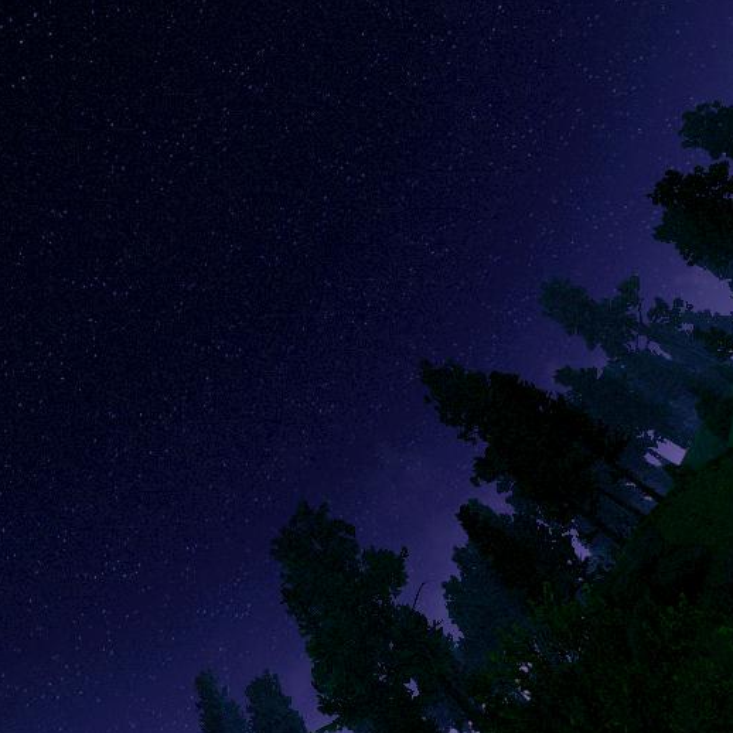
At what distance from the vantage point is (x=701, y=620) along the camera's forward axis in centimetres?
2141

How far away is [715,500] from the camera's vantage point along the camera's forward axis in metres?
23.0

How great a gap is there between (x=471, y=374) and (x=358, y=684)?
53.2m

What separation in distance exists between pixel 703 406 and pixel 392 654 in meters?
66.3

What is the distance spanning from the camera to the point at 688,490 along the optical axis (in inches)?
1002

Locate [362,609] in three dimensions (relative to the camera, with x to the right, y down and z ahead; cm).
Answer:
(-26, 4137, 7623)

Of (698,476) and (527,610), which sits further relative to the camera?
(527,610)

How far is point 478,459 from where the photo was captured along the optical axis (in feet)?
216

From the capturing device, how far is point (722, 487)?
909 inches

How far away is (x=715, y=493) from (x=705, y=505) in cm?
91

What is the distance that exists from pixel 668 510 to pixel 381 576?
5680 cm

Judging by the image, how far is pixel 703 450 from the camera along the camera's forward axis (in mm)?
70616

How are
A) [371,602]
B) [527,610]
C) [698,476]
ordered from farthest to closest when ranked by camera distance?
[527,610], [371,602], [698,476]

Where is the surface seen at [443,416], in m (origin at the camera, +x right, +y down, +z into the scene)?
(12.36, 7.88, 69.79)

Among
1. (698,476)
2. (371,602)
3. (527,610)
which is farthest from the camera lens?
(527,610)

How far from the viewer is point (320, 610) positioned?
73.1 metres

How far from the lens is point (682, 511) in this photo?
81.1 feet

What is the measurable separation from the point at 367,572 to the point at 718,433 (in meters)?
56.9

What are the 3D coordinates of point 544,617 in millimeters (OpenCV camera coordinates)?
(5170, 7254, 12503)

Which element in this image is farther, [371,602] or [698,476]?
[371,602]

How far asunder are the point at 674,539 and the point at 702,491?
319 cm

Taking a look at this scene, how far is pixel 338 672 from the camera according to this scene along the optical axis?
69.0 metres
